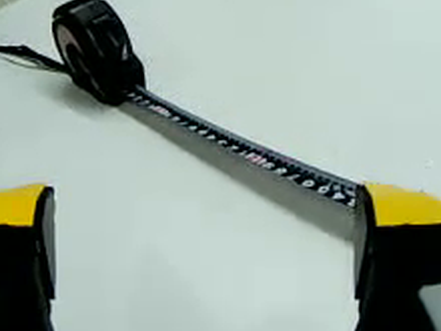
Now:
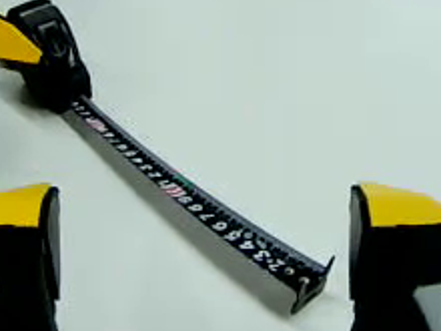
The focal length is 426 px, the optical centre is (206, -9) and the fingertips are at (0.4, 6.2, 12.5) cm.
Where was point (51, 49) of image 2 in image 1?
[106, 41]
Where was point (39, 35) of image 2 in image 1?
[93, 28]
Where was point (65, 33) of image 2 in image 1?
[118, 25]
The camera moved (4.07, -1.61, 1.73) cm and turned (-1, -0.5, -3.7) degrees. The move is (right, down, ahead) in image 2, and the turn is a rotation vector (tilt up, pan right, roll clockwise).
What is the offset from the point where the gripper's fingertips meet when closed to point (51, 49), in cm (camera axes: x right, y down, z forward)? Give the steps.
Match in image 1: (106, 41)
Lens distortion: too large to triangulate
Depth: about 32.3 cm
Right of the camera: about -12.5 cm
Down from the camera: about 4.6 cm
From the fingertips = (right, down, depth) - fingertips = (-12.5, 4.6, 32.3) - (0.4, 6.2, 12.5) = (-12.9, -1.6, 19.8) cm
Would the fingertips close on that exact spot? no
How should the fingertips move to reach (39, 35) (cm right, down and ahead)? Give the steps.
Match in image 1: (93, 28)
Lens distortion: too large to triangulate
Depth: about 32.2 cm
Right of the camera: about -13.5 cm
Down from the camera: about 3.5 cm
From the fingertips = (right, down, depth) - fingertips = (-13.5, 3.5, 32.2) - (0.4, 6.2, 12.5) = (-13.9, -2.7, 19.7) cm
Would the fingertips close on that exact spot? no
